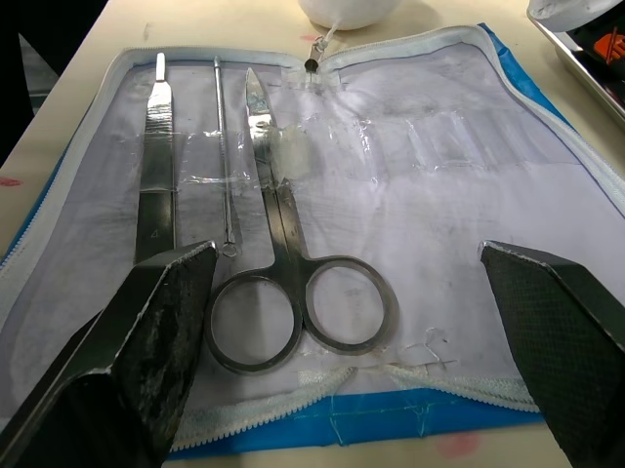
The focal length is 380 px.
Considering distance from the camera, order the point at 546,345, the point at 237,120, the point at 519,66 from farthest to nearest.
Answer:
1. the point at 519,66
2. the point at 237,120
3. the point at 546,345

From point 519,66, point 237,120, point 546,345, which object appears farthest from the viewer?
point 519,66

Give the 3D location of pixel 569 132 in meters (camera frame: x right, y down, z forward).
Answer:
(0.091, -0.035, 0.133)

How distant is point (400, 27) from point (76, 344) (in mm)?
213

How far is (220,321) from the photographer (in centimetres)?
9.1

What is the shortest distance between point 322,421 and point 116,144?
10.8 centimetres

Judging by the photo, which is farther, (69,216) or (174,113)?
(174,113)

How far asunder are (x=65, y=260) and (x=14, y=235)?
0.62 inches

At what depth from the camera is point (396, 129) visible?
137mm

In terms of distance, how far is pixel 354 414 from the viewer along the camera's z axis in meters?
0.080

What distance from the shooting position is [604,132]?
0.468 feet

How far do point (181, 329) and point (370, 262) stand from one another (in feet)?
0.168

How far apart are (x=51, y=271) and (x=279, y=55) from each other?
0.397ft

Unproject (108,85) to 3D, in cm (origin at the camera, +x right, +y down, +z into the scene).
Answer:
(-7.8, -5.6, 14.4)

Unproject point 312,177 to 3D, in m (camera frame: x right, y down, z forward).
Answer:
(0.000, -0.017, 0.121)

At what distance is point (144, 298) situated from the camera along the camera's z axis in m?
0.063

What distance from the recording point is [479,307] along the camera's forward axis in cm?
9.5

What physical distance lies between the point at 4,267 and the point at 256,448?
73 mm

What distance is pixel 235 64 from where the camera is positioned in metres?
0.163

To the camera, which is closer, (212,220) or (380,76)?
(212,220)

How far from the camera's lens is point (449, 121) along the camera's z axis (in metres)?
0.141

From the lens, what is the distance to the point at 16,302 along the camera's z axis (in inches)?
3.42
